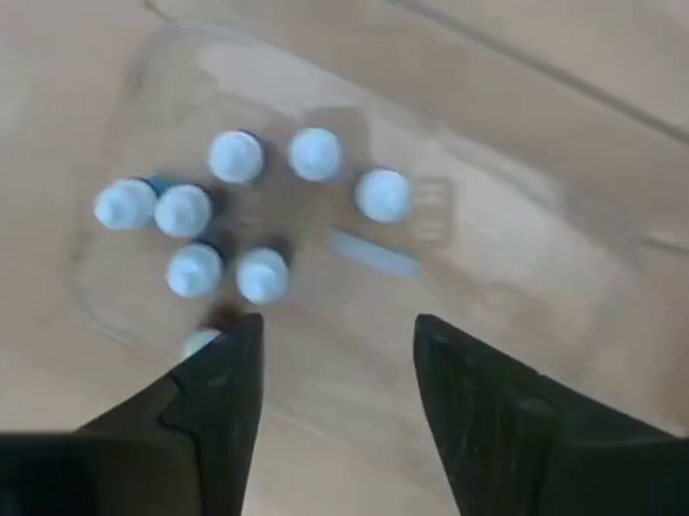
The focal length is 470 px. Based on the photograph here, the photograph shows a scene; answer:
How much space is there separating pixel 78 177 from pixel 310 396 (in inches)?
5.77

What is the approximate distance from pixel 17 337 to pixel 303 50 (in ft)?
0.620

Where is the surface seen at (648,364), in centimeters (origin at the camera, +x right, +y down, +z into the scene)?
(13.9, 4.9, 22.5)

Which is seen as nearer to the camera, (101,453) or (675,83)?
(101,453)

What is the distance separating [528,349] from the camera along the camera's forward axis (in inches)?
8.71

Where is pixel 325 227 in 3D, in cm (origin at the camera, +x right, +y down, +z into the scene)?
(-0.9, -1.3, 20.3)

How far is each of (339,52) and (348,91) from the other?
0.050ft

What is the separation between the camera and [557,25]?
0.611ft

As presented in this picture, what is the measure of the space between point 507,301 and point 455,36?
11.4 centimetres

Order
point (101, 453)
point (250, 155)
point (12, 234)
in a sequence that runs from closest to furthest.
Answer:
point (101, 453)
point (250, 155)
point (12, 234)

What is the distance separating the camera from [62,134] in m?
0.188

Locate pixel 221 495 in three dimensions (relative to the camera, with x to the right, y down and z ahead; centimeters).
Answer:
(-1.7, 3.3, 6.2)

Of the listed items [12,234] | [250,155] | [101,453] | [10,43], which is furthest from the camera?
[12,234]

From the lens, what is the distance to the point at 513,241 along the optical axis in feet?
0.683

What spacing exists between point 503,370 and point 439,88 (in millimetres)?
142

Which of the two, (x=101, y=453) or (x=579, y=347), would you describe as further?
(x=579, y=347)

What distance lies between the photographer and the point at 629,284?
0.215 m

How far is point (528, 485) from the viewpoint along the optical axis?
0.072 meters

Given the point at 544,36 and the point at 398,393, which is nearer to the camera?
the point at 544,36

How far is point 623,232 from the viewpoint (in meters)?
0.209

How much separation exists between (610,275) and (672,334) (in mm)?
42

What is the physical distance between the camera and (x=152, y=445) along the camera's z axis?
3.8 centimetres

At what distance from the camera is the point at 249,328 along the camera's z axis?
0.089 m
